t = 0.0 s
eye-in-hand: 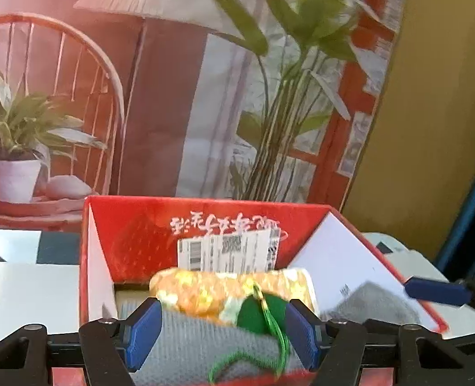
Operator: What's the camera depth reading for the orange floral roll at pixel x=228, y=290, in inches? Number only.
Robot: 12.9
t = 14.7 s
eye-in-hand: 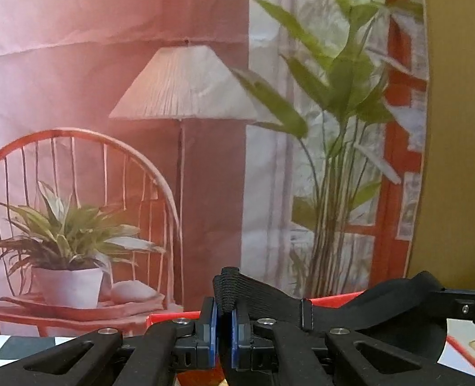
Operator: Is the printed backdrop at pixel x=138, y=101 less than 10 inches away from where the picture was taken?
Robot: No
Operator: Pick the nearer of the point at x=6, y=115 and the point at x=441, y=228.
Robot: point at x=6, y=115
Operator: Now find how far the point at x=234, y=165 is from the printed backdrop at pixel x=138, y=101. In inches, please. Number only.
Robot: 7.6
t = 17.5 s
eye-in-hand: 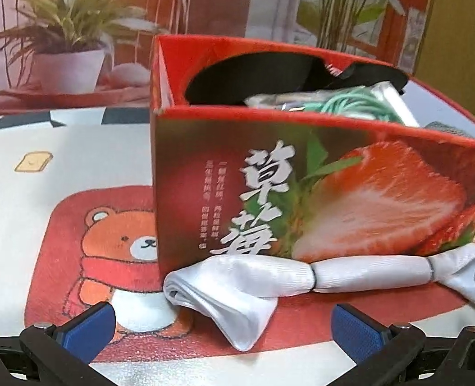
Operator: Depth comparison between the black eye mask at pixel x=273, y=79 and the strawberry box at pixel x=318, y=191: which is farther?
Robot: black eye mask
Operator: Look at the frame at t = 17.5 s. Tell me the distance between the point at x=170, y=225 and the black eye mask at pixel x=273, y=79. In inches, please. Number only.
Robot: 5.4
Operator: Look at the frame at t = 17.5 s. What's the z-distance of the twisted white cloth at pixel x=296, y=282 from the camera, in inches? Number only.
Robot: 8.5
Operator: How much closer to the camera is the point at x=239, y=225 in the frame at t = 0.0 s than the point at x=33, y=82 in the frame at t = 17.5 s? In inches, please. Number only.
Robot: 5.9
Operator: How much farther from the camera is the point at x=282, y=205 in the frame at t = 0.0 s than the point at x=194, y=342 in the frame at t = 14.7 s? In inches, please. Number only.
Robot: 12.4
